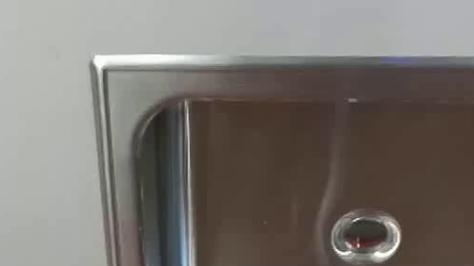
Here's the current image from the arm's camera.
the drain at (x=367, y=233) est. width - 6.8 centimetres.
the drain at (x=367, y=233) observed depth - 69.8 centimetres.
